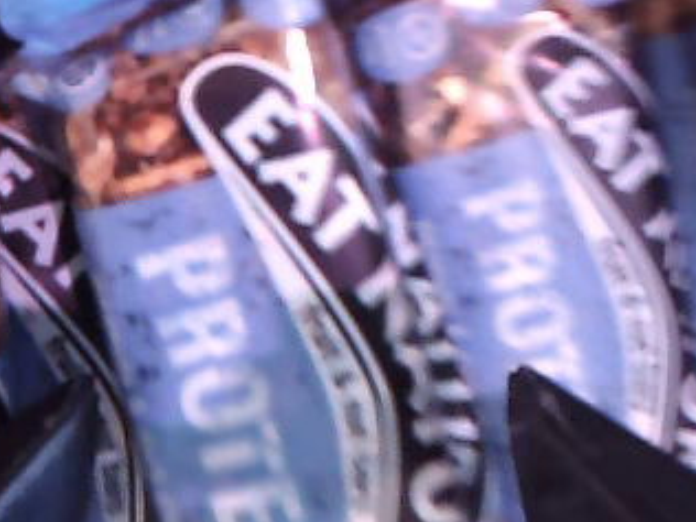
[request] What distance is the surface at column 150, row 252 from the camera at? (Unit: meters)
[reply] I'd estimate 0.120 meters.
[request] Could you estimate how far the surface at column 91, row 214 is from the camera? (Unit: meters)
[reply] 0.119 meters.
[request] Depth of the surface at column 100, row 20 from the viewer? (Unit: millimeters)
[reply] 113 millimeters.
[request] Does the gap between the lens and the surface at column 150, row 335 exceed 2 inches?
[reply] Yes
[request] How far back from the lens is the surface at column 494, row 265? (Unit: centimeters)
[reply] Approximately 14.7 centimeters.
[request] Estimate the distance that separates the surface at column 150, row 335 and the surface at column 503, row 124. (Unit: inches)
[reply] Somewhere around 2.3 inches.
